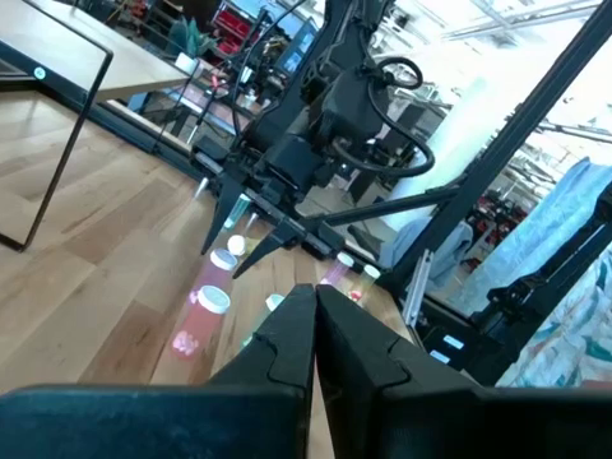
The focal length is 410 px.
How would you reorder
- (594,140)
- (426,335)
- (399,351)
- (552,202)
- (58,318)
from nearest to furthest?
(399,351)
(58,318)
(426,335)
(552,202)
(594,140)

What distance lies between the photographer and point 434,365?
66 millimetres

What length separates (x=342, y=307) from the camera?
0.294 feet

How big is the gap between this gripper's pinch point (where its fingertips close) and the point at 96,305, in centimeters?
28.7

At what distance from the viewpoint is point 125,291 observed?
367 mm

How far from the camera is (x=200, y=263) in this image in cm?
48.8

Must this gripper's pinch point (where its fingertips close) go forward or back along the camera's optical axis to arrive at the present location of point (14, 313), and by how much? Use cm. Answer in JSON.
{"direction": "forward", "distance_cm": 16.9}

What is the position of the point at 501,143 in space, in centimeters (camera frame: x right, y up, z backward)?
(33.7, 14.9, -73.1)

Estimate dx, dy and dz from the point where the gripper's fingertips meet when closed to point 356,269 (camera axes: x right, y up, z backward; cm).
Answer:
(9.1, -5.7, -69.0)

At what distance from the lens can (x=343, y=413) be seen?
0.078m

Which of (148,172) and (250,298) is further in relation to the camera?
(148,172)

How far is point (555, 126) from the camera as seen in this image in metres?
3.871

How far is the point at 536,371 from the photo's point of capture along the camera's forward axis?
2.722m

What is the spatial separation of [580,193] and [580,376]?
1229 mm

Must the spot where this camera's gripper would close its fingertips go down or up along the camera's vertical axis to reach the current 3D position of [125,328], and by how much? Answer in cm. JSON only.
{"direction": "down", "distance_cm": 6.1}

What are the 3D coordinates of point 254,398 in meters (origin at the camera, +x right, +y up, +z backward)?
(-0.004, -0.014, -0.034)

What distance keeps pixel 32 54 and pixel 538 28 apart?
4.573 meters

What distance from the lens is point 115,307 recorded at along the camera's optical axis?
342 millimetres

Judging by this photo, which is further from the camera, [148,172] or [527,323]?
[527,323]

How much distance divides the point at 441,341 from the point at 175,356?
0.655m

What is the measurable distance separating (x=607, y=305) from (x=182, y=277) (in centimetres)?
294.2

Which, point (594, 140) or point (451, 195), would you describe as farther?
point (594, 140)

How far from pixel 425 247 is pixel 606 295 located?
97.78 inches

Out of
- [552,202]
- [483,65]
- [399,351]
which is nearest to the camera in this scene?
[399,351]

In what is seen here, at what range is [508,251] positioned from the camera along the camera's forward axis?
3.292 metres

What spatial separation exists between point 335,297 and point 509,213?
4633 millimetres

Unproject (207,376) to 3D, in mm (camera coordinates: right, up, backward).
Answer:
(-83, -123, -340)
